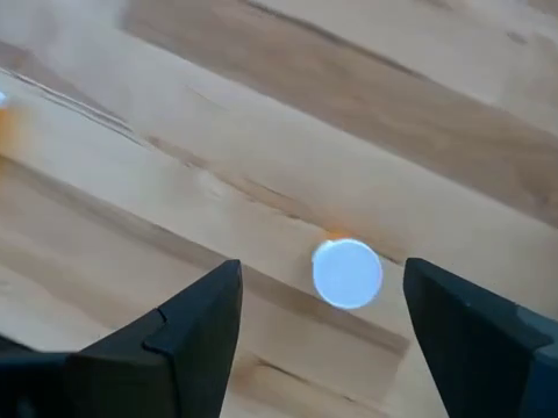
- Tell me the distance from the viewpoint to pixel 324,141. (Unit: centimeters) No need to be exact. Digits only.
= 20
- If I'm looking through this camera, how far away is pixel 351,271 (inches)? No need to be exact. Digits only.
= 6
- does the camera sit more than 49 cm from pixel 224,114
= no
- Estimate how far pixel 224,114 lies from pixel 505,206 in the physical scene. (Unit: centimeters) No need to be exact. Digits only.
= 16
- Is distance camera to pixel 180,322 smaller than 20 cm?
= yes
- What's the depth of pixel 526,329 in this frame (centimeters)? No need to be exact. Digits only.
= 6
